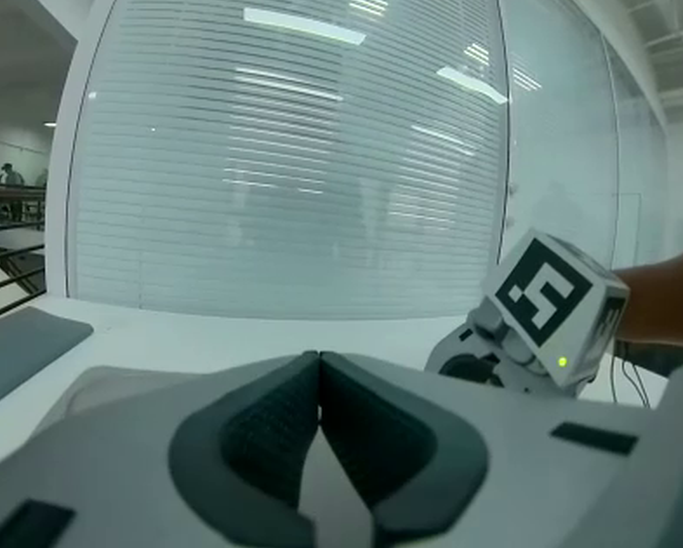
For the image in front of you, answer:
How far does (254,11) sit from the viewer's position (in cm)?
35.6

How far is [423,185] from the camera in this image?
0.580 meters

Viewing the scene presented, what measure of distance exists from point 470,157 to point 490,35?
1.394 feet

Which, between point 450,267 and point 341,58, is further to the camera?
point 450,267

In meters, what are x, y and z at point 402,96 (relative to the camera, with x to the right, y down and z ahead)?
(0.149, -0.397, 0.508)

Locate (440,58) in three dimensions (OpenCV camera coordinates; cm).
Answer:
(27.0, -53.1, 51.1)

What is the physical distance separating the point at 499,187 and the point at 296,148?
568mm

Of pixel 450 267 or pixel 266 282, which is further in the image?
pixel 450 267

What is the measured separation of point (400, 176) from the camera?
55.6 centimetres

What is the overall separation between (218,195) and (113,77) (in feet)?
1.102

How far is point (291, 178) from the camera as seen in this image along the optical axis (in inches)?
18.97

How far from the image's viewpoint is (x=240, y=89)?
40.1 centimetres

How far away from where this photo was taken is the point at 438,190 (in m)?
0.597

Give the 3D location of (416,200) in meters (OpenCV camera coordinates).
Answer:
(0.176, -0.165, 0.584)

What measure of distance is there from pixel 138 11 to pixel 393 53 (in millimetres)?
586

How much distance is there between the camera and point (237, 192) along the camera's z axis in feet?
1.496

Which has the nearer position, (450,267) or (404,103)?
(404,103)

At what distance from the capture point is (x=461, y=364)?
23.5 cm

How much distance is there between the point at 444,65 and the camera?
0.519 m

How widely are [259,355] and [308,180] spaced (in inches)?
13.26

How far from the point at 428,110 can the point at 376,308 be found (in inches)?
19.23
